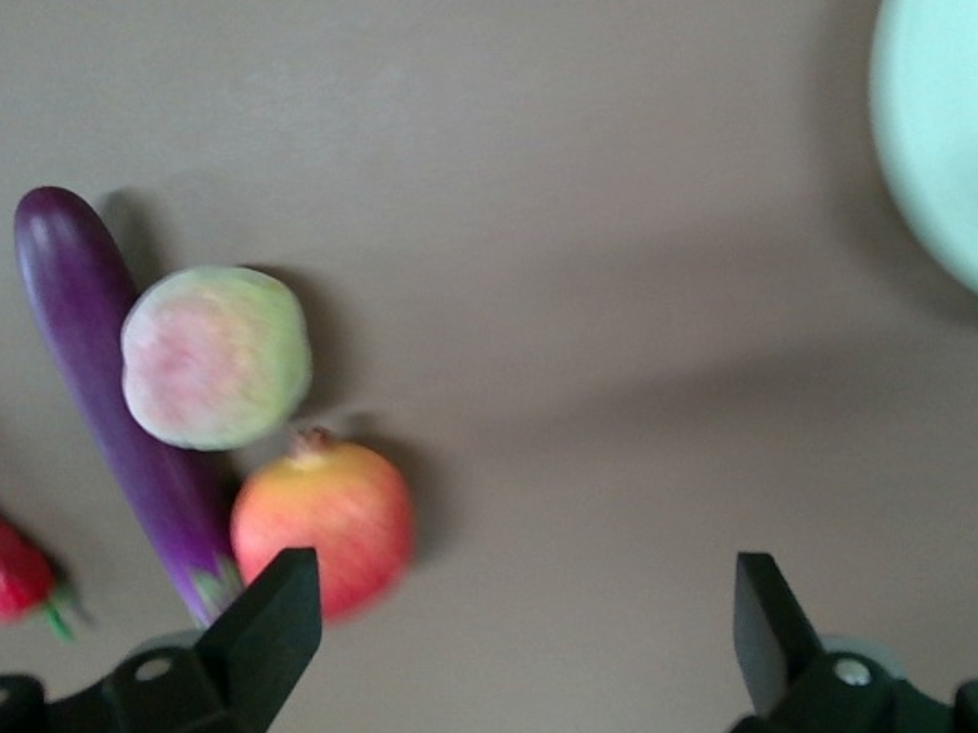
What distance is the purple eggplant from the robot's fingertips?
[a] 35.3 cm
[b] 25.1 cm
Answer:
[b]
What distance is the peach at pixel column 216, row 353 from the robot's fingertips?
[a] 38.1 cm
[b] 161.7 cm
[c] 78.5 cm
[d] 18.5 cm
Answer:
[d]
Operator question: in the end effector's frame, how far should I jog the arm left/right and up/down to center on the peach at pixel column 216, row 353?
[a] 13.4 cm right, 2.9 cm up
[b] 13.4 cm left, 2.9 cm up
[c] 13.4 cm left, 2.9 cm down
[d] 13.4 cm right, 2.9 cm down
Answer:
[b]
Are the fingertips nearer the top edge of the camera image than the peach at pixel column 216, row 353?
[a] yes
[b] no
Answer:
[b]
